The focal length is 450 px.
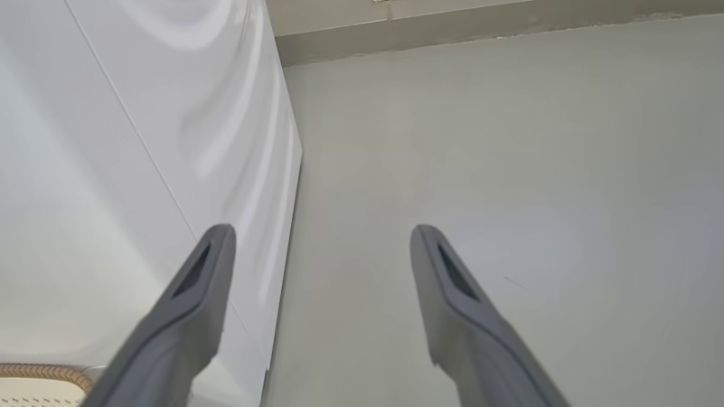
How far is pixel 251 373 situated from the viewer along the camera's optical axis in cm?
44.1

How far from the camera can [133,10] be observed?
0.266m

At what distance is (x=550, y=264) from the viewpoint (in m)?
0.590

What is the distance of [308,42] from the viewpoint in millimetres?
1028

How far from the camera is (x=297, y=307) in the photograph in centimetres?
57.6

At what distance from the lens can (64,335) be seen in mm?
342

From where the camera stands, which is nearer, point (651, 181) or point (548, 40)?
point (651, 181)

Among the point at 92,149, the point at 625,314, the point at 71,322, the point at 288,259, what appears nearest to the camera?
the point at 92,149

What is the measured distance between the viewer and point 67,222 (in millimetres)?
243

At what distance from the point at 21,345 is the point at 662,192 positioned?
0.786 metres

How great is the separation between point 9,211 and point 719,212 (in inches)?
30.29

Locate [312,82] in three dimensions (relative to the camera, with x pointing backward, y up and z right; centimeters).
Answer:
(-99.5, 27.3, -11.5)

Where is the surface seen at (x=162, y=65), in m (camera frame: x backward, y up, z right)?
(-0.298, 0.097, -0.141)

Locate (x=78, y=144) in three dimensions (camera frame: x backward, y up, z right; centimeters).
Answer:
(-21.2, 3.1, -14.6)

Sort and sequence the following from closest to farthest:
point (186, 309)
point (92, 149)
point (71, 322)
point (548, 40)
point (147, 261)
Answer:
point (186, 309) < point (92, 149) < point (147, 261) < point (71, 322) < point (548, 40)

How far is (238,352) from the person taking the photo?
0.408 meters

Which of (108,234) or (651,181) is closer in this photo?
(108,234)

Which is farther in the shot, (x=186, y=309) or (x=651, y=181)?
(x=651, y=181)

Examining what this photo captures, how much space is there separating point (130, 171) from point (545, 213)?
1.832 ft

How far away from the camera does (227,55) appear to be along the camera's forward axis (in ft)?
1.435

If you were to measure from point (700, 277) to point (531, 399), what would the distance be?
2.006 feet

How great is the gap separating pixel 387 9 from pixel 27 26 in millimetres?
954

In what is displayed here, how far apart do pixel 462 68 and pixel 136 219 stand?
0.831m
